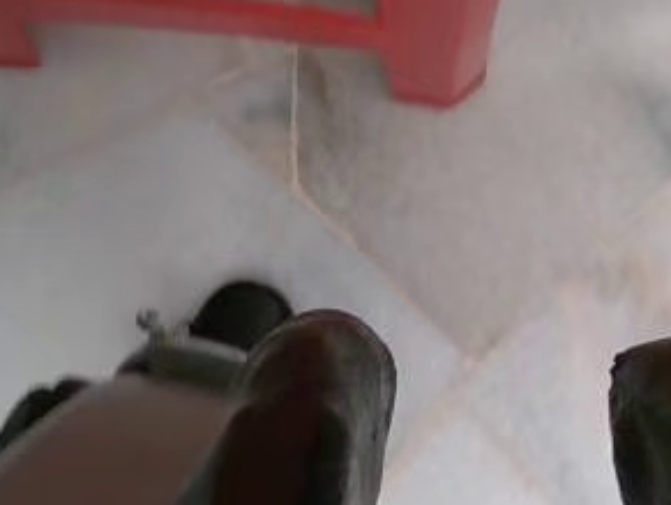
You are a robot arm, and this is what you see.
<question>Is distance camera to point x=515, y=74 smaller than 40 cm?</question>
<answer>no</answer>
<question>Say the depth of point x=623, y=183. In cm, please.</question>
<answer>65.1 cm</answer>
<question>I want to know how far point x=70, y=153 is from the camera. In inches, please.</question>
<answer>25.3 in</answer>
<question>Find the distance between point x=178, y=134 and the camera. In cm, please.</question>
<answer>64.3 cm</answer>
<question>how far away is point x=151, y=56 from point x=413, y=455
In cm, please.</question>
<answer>32.3 cm</answer>
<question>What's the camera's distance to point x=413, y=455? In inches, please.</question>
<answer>25.5 in</answer>
